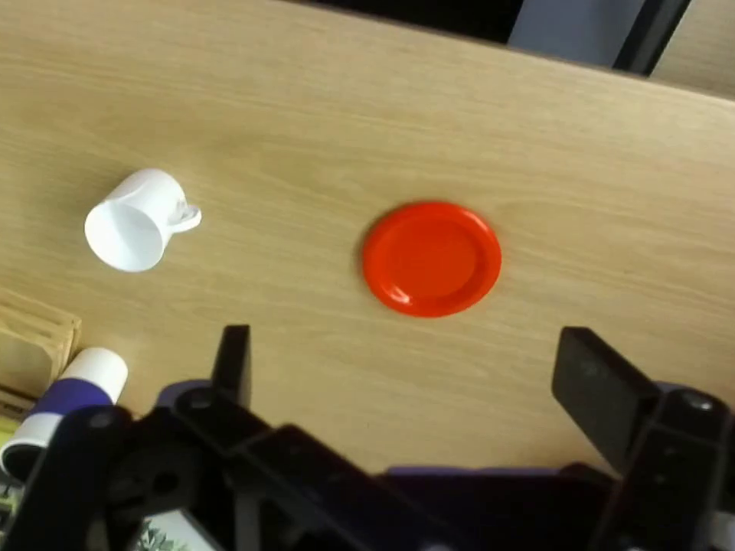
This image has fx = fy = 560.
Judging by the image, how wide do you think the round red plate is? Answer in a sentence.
My estimate is 13.4 centimetres.
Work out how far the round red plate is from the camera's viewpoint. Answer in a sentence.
It's about 56.3 centimetres away.
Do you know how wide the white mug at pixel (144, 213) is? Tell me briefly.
Probably around 6.8 centimetres.
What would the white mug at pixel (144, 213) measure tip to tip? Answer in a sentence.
I'd put the white mug at pixel (144, 213) at 10.0 centimetres.
